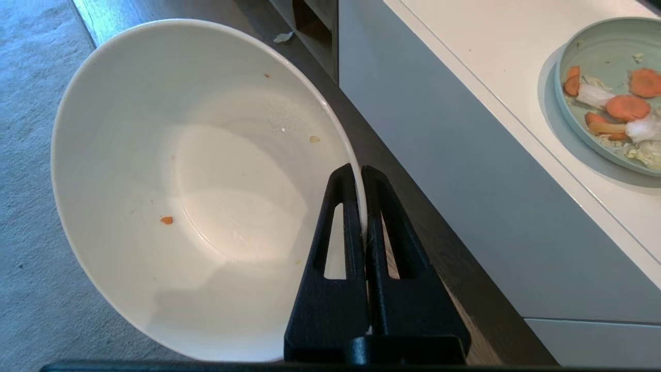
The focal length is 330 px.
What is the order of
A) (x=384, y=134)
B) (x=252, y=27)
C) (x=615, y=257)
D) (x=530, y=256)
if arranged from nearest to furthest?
(x=615, y=257) < (x=530, y=256) < (x=384, y=134) < (x=252, y=27)

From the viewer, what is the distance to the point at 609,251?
0.34 m

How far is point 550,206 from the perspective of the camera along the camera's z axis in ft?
1.25

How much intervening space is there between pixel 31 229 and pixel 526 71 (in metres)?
1.02

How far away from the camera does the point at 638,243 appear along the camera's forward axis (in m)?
0.33

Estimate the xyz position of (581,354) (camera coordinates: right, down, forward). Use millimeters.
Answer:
(361, 239, 480)

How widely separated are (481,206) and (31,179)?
1000 millimetres

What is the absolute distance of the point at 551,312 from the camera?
0.49 m

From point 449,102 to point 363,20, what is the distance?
19.4 centimetres

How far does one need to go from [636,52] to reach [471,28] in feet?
0.63

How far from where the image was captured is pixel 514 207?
0.44 m

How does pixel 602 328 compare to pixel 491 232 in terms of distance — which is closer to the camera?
pixel 602 328

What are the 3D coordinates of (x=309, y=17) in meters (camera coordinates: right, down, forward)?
(-0.051, -0.399, 0.771)

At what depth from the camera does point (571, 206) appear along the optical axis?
1.158 ft

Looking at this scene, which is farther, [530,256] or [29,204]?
[29,204]

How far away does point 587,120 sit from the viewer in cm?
36.2

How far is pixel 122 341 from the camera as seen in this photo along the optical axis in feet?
2.22

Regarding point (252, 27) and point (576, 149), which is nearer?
point (576, 149)

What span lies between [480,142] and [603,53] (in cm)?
17.1

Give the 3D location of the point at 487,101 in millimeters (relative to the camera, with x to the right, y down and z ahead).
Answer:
(182, -103, 389)

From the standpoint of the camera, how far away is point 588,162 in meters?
0.36

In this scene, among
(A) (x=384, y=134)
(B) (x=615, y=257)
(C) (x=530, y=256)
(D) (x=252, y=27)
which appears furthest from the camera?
(D) (x=252, y=27)

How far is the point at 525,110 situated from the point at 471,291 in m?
0.45
